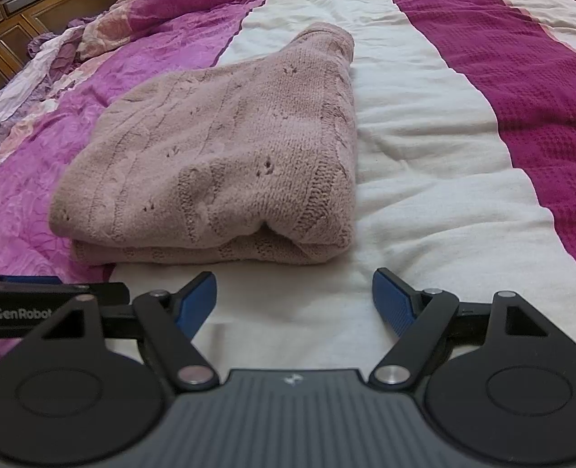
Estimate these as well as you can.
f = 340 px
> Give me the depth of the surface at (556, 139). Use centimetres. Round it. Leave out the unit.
18
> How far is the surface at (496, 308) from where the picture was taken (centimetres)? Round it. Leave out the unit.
8
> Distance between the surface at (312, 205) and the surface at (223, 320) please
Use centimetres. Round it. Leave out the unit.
8
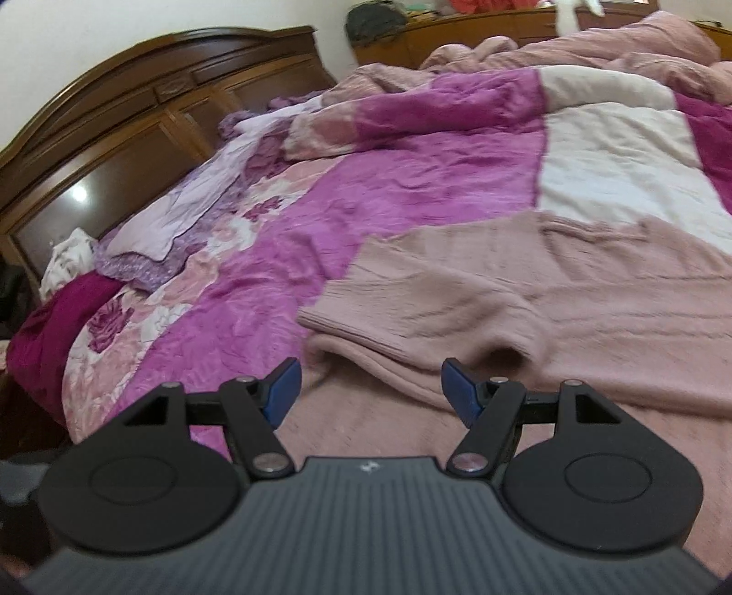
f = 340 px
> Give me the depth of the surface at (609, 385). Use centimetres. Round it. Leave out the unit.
17
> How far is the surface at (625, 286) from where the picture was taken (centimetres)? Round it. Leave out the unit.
22
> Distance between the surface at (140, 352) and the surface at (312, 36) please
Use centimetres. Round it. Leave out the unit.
201
